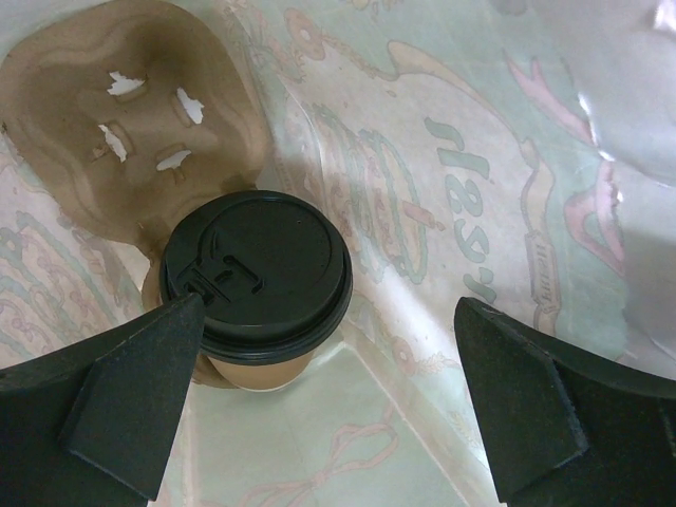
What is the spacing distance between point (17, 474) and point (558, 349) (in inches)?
4.13

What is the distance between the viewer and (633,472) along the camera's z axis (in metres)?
0.063

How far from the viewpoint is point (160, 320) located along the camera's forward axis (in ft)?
0.369

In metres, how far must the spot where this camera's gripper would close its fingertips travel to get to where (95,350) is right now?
0.077

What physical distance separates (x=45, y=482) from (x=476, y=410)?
10.9cm

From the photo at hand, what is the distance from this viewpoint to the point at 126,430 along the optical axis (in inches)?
3.69

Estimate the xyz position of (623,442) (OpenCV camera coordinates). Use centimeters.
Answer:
(4.4, 2.9, 6.3)

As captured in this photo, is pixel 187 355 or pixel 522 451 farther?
pixel 187 355

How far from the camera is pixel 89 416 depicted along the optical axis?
79mm

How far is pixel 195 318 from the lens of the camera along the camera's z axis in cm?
14.0

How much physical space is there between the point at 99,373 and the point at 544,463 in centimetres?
9.4

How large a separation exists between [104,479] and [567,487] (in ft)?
0.304

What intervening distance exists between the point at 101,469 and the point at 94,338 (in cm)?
2.9

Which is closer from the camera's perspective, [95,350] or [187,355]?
[95,350]

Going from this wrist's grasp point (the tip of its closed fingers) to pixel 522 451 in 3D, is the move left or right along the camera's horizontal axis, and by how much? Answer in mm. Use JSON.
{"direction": "right", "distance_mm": 47}

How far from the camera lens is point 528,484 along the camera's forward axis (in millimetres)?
94

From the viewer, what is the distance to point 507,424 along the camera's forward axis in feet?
0.344

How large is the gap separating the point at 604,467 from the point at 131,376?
3.79 inches

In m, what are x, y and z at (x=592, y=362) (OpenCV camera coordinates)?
(0.053, 0.023, 0.085)

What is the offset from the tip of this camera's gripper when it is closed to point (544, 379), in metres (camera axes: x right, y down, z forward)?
(0.047, 0.008, -0.063)

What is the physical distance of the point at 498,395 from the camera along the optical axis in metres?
0.111

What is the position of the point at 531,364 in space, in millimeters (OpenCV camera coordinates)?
(44, 25, 92)

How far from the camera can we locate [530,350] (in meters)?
0.094
